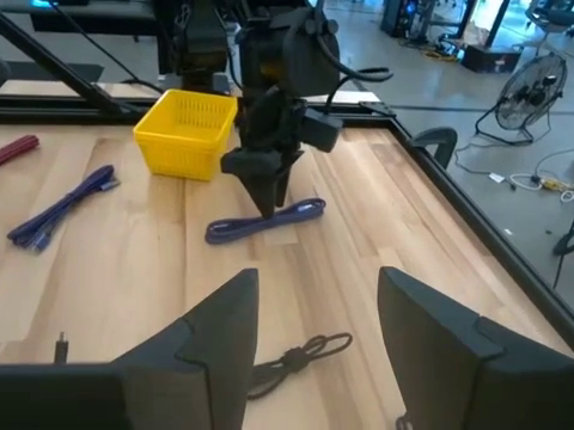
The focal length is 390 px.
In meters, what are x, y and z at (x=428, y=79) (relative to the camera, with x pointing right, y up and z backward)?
(1.357, 1.300, -3.698)

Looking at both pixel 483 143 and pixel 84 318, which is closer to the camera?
pixel 84 318

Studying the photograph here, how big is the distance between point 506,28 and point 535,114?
7.779 feet

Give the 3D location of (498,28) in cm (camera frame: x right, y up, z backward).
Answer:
(225.6, 200.0, -411.1)

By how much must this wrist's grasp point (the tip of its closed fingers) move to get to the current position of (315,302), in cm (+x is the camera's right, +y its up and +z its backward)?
(1.9, -7.4, -29.9)

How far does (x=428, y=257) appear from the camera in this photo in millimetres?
484

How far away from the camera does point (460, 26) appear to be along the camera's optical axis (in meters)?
4.34

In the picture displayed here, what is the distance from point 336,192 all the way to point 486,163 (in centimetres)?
231.6

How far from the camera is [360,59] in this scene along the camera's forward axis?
12.982ft

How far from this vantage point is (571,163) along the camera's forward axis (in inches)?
103.84

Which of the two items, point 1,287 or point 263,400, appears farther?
point 1,287

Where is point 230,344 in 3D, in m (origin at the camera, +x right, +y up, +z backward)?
(-0.010, -0.023, -0.068)

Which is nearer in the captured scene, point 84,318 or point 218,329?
point 218,329

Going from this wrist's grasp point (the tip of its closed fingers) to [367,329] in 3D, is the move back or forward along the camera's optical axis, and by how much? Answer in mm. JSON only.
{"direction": "forward", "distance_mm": 280}

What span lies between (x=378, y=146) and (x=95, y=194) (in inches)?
18.59

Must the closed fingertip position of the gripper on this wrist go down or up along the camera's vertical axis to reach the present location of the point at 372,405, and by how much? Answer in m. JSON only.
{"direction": "down", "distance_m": 0.144}

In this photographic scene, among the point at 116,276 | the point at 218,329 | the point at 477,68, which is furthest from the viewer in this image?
the point at 477,68

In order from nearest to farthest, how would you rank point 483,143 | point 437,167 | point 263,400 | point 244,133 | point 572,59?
1. point 263,400
2. point 244,133
3. point 437,167
4. point 483,143
5. point 572,59

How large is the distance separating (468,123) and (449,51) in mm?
1761

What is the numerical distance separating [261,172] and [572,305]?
1.77m

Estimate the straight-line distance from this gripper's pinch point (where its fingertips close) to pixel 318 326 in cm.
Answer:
29.2

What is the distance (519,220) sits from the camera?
6.708 ft

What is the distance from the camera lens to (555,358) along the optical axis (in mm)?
61

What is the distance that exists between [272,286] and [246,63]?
0.784ft

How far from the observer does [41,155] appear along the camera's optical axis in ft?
1.83

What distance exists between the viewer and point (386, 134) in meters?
0.75

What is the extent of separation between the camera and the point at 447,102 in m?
3.28
